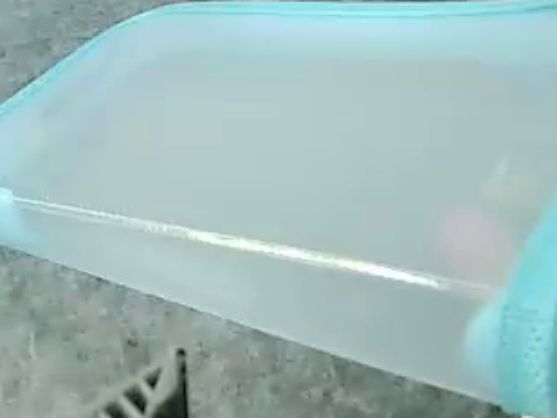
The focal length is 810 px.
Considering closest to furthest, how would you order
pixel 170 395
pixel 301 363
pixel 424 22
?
pixel 170 395 < pixel 301 363 < pixel 424 22

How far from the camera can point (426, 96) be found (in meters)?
0.25

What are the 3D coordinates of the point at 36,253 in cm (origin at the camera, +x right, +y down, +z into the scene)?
(-7.3, 1.3, 24.5)

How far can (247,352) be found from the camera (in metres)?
0.23

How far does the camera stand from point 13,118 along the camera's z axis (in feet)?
0.92

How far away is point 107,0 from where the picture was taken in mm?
320

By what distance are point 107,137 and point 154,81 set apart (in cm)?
2.7

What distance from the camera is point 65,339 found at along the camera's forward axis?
0.24 m

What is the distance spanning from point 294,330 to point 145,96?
10.8 centimetres

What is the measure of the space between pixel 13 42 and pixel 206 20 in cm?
8.0

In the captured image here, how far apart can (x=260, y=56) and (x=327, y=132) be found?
0.150ft

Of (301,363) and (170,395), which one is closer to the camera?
(170,395)

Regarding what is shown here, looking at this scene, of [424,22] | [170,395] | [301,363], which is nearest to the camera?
[170,395]

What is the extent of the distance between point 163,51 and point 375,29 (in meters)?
0.08

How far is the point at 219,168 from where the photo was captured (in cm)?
25.1

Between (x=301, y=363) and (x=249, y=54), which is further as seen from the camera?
(x=249, y=54)

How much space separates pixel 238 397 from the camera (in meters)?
0.22

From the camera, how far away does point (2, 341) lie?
24.1 cm

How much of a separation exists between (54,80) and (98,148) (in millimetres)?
41

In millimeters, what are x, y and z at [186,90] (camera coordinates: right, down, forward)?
(-31, -40, 276)

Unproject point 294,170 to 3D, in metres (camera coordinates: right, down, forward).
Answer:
(0.005, -0.012, 0.243)

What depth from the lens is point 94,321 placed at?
23.9cm
